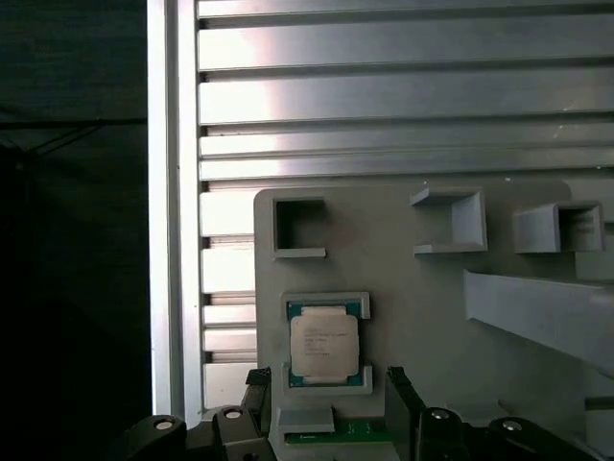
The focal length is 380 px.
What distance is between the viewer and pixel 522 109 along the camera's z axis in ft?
0.879

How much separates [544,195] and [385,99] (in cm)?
12.9

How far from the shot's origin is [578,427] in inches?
9.88

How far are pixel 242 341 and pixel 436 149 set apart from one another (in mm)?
192

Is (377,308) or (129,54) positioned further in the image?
(129,54)

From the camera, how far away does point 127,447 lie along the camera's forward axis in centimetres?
9.3

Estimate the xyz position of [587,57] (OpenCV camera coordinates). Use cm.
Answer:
(20.1, -12.6, 26.8)

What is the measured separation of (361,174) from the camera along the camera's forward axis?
0.882 feet

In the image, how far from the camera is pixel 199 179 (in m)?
0.272

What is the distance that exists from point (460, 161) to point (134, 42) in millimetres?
1218

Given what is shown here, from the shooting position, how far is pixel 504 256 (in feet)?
0.846

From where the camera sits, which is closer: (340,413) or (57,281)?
(340,413)

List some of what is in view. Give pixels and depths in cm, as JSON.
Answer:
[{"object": "cpu", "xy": [324, 345], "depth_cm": 24.1}]

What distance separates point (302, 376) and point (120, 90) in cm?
119.1

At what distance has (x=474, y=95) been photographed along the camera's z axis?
26.9 cm

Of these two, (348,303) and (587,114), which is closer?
(348,303)

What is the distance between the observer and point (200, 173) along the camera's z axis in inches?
10.76

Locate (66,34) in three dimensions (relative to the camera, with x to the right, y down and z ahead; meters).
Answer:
(-0.739, -0.621, 1.167)
